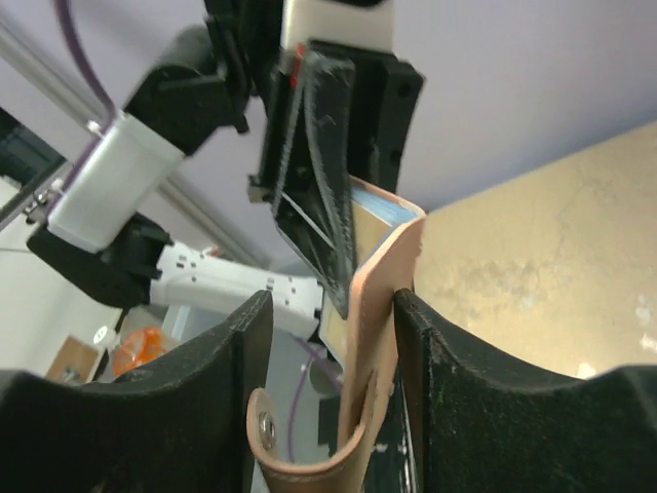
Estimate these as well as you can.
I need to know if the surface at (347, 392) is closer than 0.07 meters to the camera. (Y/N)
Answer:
N.
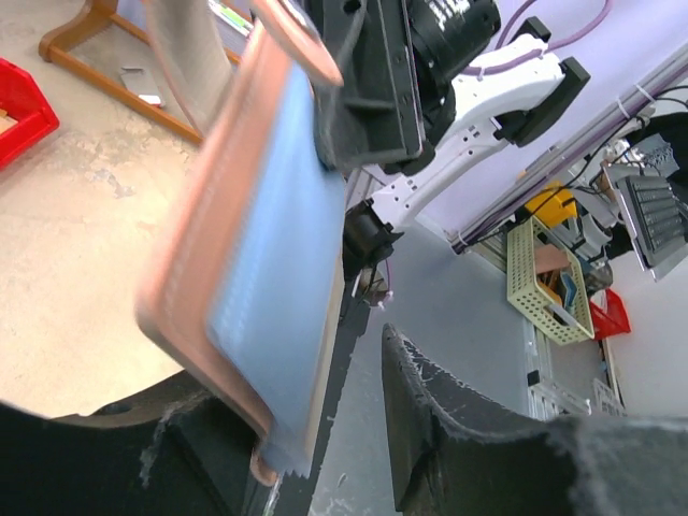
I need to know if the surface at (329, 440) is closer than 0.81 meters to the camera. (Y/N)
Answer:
Y.
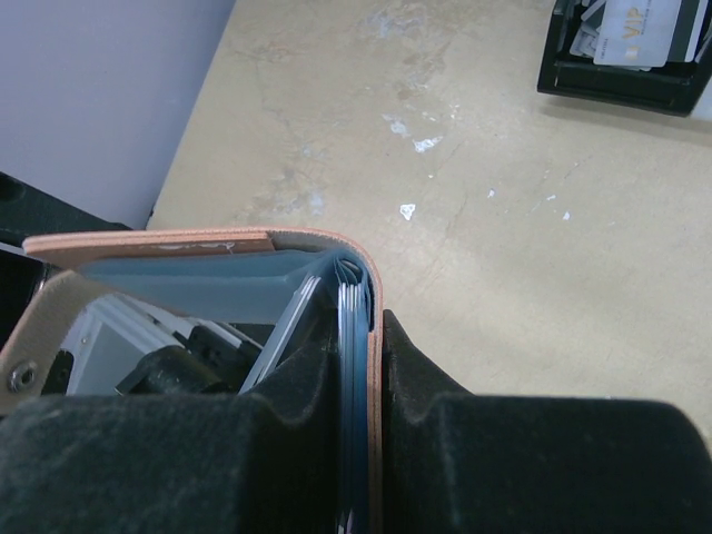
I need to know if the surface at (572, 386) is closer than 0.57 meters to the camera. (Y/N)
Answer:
Y.
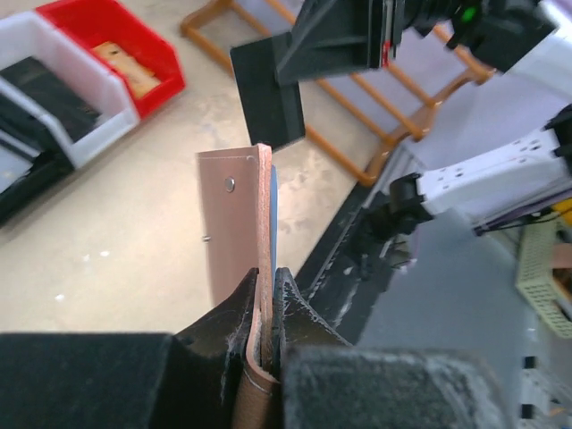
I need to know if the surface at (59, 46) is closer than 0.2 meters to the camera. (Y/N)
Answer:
N.
